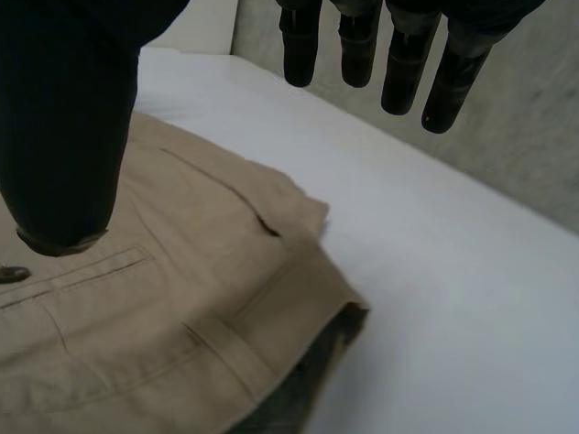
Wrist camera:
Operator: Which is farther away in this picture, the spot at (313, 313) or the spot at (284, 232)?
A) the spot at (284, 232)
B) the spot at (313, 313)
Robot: A)
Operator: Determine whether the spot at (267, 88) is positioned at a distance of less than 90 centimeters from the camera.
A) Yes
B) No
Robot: A)
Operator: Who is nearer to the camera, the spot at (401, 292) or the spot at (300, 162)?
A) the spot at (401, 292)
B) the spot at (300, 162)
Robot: A)
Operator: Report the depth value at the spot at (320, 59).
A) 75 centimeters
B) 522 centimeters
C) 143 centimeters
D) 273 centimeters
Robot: A)
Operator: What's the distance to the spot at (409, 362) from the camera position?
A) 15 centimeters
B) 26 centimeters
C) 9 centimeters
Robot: B)
